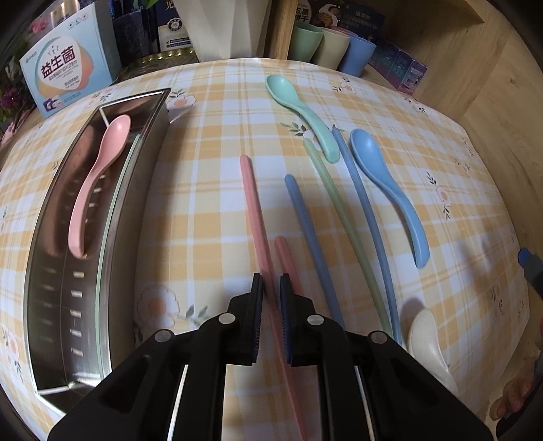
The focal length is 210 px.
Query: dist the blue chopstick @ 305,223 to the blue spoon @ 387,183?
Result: 0.093 m
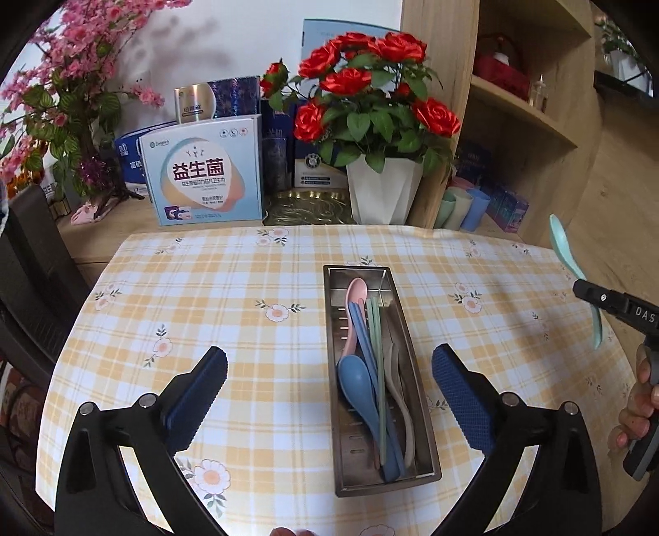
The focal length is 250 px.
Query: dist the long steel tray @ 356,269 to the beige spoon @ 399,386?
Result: 0.171 m
